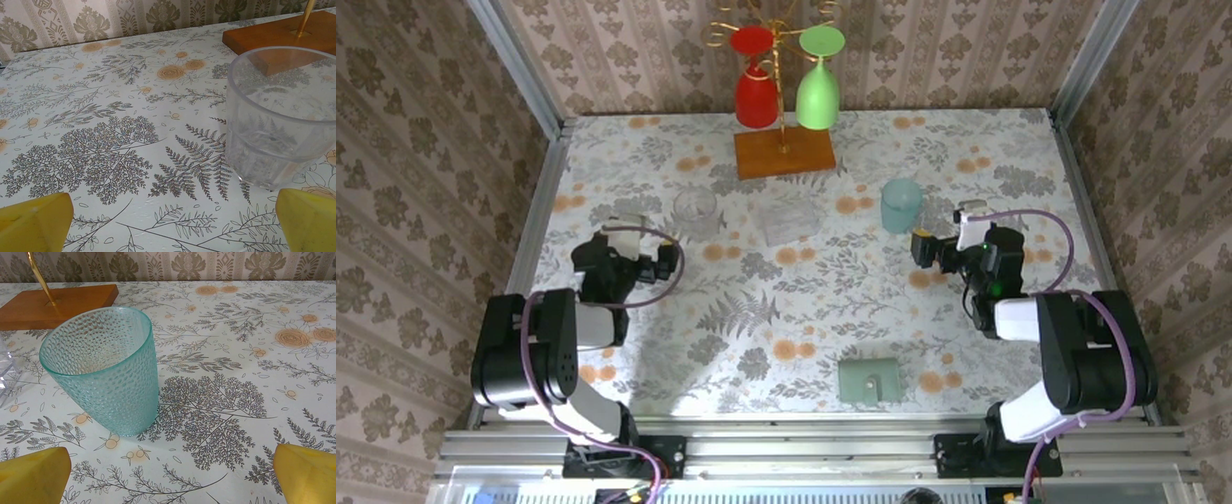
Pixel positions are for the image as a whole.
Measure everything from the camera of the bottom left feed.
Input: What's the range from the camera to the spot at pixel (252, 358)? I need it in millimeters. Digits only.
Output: 245
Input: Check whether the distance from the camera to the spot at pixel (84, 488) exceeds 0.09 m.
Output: Yes.
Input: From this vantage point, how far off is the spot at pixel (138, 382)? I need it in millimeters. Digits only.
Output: 137
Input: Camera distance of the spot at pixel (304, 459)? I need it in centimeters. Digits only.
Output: 7.4
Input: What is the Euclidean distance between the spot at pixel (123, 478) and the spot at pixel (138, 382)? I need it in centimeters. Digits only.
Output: 8.8
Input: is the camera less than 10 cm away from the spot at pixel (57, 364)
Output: No.
